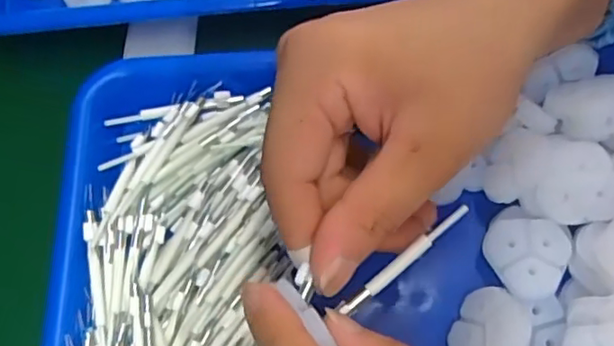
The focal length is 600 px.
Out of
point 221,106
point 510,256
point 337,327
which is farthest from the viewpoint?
point 221,106

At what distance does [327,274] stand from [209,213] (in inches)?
3.56

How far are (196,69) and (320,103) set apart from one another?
4.77 inches

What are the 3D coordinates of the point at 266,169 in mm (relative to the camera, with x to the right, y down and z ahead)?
(-15, -1, 213)

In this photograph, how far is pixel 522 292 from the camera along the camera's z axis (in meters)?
0.268

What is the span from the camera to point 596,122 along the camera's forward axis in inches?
10.82

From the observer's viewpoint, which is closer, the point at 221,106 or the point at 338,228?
the point at 338,228

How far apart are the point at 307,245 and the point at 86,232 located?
0.373 feet

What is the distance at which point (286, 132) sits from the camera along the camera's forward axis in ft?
0.684

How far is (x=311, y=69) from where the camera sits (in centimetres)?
20.5

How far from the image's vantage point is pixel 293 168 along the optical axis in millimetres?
211

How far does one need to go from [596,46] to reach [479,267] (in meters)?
0.121

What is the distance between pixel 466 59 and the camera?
0.679 feet

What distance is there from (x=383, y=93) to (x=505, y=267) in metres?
0.115

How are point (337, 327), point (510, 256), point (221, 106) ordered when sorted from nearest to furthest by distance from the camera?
1. point (337, 327)
2. point (510, 256)
3. point (221, 106)

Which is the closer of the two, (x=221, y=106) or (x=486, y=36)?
(x=486, y=36)

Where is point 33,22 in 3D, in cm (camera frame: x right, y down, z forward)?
(-14.5, -8.0, 31.8)

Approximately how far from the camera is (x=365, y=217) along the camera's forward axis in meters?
0.207

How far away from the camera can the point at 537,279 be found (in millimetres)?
268

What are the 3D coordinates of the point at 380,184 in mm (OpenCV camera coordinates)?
(26, 4, 208)

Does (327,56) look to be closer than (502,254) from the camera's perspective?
Yes

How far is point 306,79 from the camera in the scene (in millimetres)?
205

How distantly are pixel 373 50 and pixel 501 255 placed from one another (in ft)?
0.406
